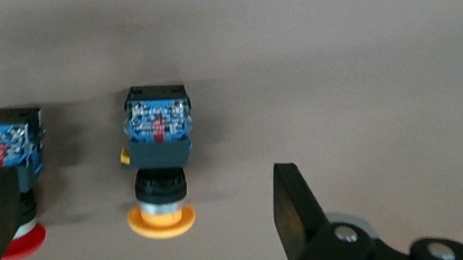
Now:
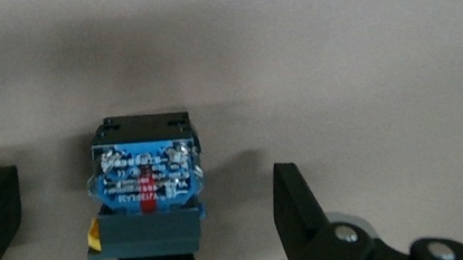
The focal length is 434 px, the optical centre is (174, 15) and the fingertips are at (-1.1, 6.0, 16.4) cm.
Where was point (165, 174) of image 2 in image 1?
[169, 119]
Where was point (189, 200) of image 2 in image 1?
[183, 135]
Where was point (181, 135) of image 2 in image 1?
[180, 97]
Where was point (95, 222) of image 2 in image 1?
[126, 148]
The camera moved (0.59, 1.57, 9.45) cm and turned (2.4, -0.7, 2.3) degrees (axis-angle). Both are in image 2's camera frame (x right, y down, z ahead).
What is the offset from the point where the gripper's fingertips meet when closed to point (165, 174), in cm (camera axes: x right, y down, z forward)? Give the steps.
In image 1: (169, 119)
Lens distortion: small
With the camera's turn undone = (169, 119) rotated by (-2.4, 0.7, -2.3) degrees = (179, 138)
Shift in y = 138 - 174 = -36 px
Pixels from centre = 138 - 15 = 123 px
Depth = (focal length × move down - pixels from centre × move ahead) / shift = (434 × 1.57 - 123 × 9.45) / (-36) = (681.38 - 1162.35) / (-36) = -480.97 / (-36) = 13.4 cm
Right of the camera = (x - centre x) × depth / focal length = (165 - 174) × 13.4 / 434 = -0.3 cm
Down from the camera = (y - centre y) × depth / focal length = (174 - 15) × 13.4 / 434 = 4.9 cm
From the fingertips = (right, down, depth) - fingertips = (-0.3, 4.9, 13.4) - (-1.1, 6.0, 16.4) = (0.8, -1.1, -3.0) cm
Between the fingers? maybe
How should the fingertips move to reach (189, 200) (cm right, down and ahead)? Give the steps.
In image 1: (183, 135)
Lens distortion: small
With the camera's turn undone = (183, 135) rotated by (-2.4, 0.7, -2.3) degrees = (194, 154)
Shift in y = 154 - 200 = -46 px
Pixels from centre = 154 - 15 = 139 px
Depth = (focal length × move down - pixels from centre × move ahead) / shift = (434 × 1.57 - 139 × 9.45) / (-46) = (681.38 - 1313.55) / (-46) = -632.17 / (-46) = 13.7 cm
Right of the camera = (x - centre x) × depth / focal length = (189 - 174) × 13.7 / 434 = 0.5 cm
Down from the camera = (y - centre y) × depth / focal length = (200 - 15) × 13.7 / 434 = 5.8 cm
From the fingertips = (right, down, depth) - fingertips = (0.5, 5.8, 13.7) - (-1.1, 6.0, 16.4) = (1.6, -0.2, -2.7) cm
Between the fingers? maybe
